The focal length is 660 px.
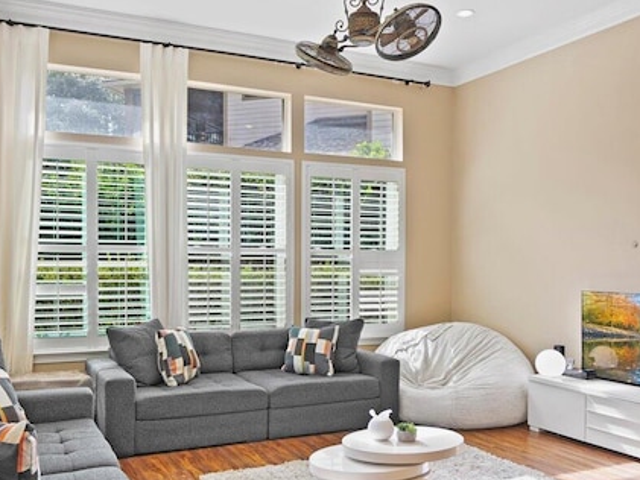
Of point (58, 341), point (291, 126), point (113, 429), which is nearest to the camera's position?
point (113, 429)

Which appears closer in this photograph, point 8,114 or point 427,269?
point 8,114

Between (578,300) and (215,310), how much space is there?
306 centimetres

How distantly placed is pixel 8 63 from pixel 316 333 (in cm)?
321

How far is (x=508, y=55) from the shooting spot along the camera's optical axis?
6234mm

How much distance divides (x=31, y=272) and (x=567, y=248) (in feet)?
14.2

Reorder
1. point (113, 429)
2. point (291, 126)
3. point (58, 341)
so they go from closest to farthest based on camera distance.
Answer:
1. point (113, 429)
2. point (58, 341)
3. point (291, 126)

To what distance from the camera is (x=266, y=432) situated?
492cm

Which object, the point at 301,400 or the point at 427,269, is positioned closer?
the point at 301,400

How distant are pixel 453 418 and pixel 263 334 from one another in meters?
1.69

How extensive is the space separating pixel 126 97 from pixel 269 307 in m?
2.23

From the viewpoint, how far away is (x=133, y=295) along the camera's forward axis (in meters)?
5.47

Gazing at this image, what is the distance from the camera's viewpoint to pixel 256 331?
5607 mm

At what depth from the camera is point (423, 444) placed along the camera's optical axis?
3.69 m

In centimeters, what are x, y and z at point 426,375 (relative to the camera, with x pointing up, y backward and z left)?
(-121, -591, -94)

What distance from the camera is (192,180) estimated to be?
5736mm

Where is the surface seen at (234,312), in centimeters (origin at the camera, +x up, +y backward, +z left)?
(-64, -590, 76)

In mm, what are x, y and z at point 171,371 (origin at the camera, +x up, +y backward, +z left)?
(-970, -4865, 1100)

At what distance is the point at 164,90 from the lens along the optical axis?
217 inches

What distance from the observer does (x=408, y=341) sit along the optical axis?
6197mm

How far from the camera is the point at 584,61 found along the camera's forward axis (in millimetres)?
5463

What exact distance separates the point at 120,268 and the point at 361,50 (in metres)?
3.03

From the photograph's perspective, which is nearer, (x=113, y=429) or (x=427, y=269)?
(x=113, y=429)
